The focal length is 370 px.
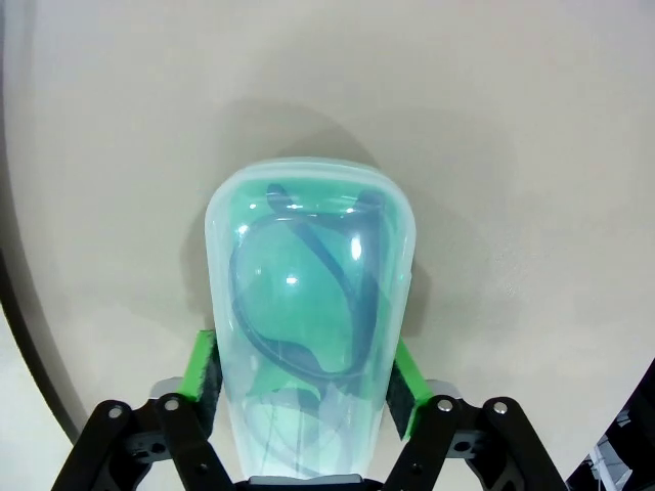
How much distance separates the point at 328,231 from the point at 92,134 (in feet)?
0.312

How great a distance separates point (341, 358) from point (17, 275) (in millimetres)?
165

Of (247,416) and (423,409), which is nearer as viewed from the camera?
(423,409)

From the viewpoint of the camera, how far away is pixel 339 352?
0.116 metres

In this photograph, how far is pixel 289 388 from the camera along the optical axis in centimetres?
12.0

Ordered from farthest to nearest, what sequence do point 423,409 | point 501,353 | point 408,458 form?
point 501,353 > point 423,409 > point 408,458

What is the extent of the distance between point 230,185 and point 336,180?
3.0cm

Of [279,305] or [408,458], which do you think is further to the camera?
[279,305]

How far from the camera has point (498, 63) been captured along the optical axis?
0.101 meters

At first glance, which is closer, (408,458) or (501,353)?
(408,458)

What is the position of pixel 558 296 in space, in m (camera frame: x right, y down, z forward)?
(0.100, 0.019, 0.138)

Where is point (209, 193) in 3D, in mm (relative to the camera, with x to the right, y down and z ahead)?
(-41, -21, 123)

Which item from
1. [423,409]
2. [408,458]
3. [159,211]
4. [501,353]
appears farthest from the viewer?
[501,353]

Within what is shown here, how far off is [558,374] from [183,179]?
0.196 meters

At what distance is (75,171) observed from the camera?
0.388 ft

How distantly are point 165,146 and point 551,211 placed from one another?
14.2 cm

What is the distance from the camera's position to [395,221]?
0.342 feet

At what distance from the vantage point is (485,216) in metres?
0.124

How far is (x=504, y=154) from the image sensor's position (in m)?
0.114

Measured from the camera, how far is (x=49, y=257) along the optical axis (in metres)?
0.135

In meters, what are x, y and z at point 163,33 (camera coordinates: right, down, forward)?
(-0.054, -0.072, 0.098)

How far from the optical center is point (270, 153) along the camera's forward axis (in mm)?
116
